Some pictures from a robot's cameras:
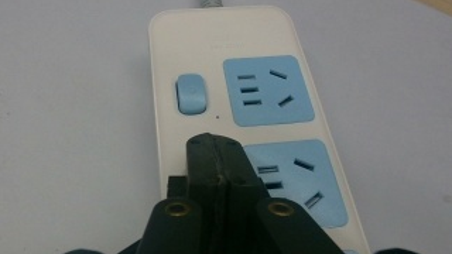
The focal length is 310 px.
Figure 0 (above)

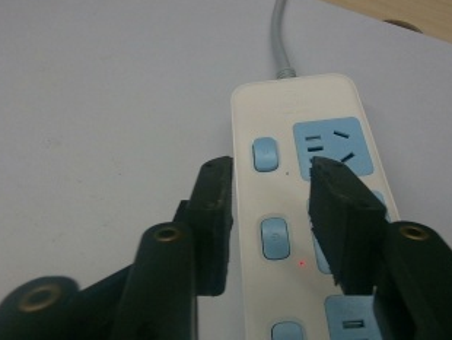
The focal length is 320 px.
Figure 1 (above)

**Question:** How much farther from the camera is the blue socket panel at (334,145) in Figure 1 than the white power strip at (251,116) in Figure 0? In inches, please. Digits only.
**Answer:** 1.3

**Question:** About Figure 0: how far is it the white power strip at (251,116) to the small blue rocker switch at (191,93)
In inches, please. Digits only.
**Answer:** 1.0

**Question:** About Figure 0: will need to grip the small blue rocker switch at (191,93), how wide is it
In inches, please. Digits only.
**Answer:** 0.5

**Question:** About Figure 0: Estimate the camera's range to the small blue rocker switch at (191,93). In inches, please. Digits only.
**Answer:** 5.0

